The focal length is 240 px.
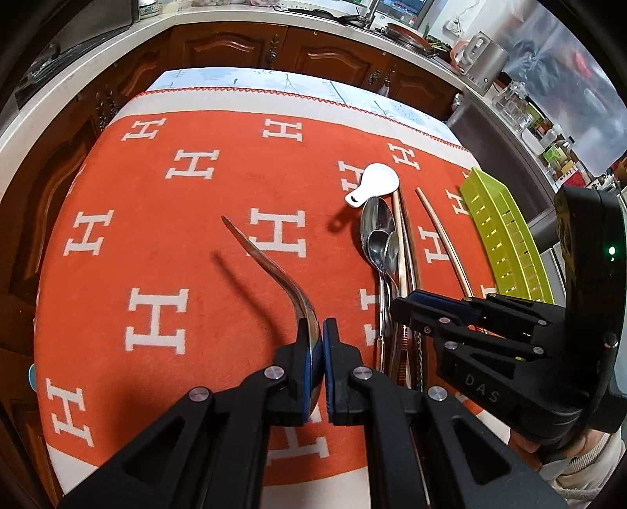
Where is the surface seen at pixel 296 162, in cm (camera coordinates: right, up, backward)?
(-1.6, 10.8, -23.5)

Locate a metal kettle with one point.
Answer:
(486, 58)

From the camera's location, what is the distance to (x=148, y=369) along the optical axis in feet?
0.40

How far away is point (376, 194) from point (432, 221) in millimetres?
85

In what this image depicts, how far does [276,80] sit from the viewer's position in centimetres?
33.2

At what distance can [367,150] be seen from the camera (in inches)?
11.18

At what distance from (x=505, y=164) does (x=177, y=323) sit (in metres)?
0.97

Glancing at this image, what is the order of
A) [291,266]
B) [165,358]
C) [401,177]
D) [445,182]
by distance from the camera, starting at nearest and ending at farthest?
[165,358], [291,266], [401,177], [445,182]

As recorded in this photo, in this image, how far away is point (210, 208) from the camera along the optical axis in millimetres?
185

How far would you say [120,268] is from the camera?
5.58 inches

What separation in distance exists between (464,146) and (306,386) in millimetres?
1056

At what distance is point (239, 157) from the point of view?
8.60 inches

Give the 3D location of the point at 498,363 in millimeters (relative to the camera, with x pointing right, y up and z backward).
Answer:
(84, -44, -77)

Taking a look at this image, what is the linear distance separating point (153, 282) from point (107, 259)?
0.05 meters

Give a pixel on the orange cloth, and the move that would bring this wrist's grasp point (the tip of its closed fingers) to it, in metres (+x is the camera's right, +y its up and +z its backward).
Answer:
(156, 234), offset (-0.123, 0.059, -0.031)

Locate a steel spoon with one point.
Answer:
[266, 262]

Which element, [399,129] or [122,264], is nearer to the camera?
[122,264]

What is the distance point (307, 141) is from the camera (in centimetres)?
25.8

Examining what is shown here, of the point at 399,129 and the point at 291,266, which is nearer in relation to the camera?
the point at 291,266

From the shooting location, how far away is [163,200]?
175 millimetres
